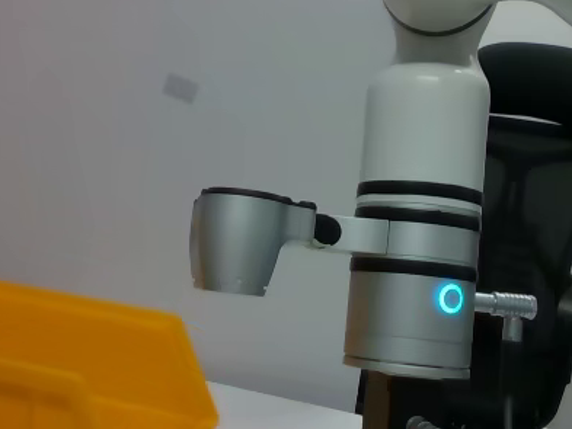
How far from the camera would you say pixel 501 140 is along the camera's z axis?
2.333m

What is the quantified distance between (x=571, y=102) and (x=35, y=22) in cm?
170.1

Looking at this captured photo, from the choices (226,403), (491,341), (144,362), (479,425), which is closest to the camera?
(144,362)

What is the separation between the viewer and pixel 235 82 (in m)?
0.803

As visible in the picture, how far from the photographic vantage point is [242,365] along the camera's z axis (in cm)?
83.8

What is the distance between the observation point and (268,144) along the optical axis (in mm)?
807

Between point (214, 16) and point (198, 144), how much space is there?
11.6 centimetres

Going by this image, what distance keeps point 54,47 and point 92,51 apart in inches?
1.40

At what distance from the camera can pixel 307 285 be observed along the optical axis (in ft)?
2.695

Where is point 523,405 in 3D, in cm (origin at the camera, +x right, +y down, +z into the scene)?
(51.9, 41.8, 195.1)

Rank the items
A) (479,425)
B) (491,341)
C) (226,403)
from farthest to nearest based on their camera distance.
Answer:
(491,341) → (479,425) → (226,403)

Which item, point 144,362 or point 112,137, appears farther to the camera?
point 112,137

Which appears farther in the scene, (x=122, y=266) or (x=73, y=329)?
(x=122, y=266)

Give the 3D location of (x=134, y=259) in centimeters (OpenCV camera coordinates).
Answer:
(-14.3, 4.3, 83.6)

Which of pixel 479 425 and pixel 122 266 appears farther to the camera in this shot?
pixel 479 425

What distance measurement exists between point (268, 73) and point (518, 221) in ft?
5.307

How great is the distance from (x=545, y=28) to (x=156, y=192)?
1.809 meters

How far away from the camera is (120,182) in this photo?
828 millimetres

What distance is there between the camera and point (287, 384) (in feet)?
2.742

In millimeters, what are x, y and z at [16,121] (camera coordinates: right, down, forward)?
(-251, -87, 831)

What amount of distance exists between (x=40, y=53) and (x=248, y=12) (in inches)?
7.76

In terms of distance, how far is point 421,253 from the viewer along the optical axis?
461 millimetres

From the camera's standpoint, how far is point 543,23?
93.30 inches
